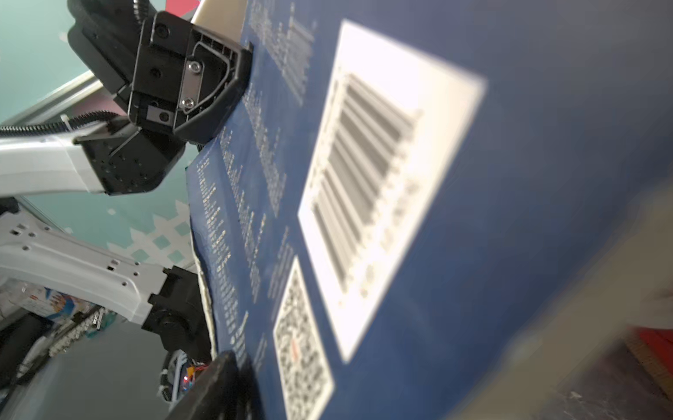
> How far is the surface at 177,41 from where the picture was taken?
16.9 cm
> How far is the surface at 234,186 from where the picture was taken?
12.6 cm
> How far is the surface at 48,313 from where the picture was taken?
74.2 cm
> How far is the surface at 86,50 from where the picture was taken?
22.6 cm
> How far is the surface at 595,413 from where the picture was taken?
26.0 cm
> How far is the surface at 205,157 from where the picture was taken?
18.2 cm
